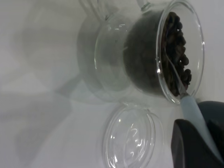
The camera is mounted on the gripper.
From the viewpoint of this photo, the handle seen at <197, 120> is 10.7 cm away.
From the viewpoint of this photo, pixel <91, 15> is 20.9 cm away.
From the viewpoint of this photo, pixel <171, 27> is 18.3 cm away.
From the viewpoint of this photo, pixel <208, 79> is 43.5 cm away.
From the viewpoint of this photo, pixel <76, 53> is 19.7 cm away.
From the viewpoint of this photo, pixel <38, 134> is 17.3 cm away.
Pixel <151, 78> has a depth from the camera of 16.9 cm.
